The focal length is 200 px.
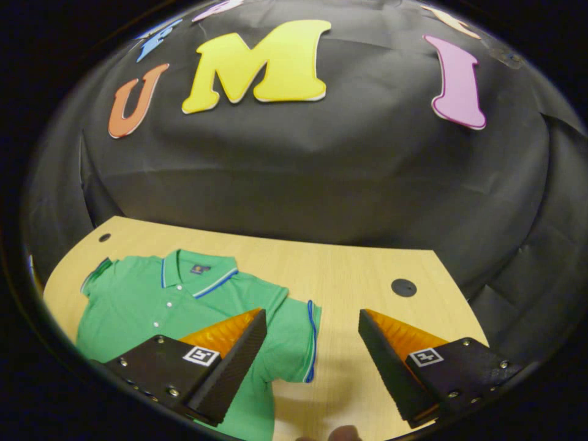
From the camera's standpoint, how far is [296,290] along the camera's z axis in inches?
12.71

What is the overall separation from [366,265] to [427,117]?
14.88 inches

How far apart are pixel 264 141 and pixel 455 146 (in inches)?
16.02

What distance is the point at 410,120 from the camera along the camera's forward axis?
287mm

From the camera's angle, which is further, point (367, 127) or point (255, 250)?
point (255, 250)

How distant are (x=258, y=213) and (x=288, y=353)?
1.130 ft

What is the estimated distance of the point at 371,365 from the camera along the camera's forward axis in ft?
0.567

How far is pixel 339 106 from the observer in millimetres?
309

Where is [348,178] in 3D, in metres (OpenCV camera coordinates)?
(0.108, -0.097, 0.379)

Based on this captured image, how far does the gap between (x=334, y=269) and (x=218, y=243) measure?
28.4 cm

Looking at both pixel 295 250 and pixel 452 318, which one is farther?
pixel 295 250

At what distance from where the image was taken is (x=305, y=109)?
0.326 m

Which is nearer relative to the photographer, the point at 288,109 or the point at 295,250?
the point at 288,109

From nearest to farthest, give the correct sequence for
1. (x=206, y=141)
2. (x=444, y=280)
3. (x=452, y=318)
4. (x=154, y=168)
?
(x=452, y=318) < (x=444, y=280) < (x=206, y=141) < (x=154, y=168)

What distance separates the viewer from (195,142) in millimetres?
394

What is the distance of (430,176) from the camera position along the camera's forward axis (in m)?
0.336

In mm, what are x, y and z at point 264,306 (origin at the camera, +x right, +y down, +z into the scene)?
(-49, 155, 285)

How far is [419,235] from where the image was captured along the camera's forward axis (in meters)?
0.416

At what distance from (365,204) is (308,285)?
0.226 m

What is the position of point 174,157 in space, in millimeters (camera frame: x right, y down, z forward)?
(-317, -188, 421)

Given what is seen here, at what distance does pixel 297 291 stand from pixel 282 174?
0.858 feet

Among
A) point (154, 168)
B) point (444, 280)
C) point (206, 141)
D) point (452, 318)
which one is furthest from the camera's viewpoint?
point (154, 168)

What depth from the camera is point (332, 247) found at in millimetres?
449
